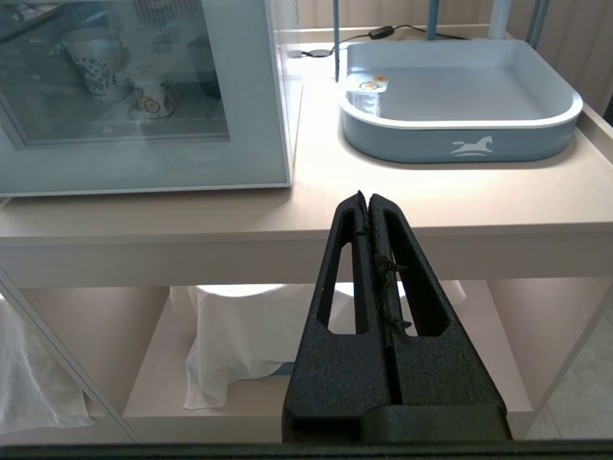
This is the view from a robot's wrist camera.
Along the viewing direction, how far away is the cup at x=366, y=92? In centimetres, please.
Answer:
59.7 cm.
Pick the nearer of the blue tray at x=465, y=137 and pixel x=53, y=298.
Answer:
The blue tray at x=465, y=137.
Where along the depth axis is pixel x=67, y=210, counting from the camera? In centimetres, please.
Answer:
52.8 cm.
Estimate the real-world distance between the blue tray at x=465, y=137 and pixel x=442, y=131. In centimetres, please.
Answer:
3.2 cm.
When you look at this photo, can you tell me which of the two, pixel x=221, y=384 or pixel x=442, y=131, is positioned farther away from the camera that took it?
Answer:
Pixel x=221, y=384.
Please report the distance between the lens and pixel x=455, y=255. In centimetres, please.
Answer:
48.9 cm.
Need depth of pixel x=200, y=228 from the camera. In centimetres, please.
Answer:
48.5 cm.
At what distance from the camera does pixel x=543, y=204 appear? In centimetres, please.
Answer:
47.9 cm.
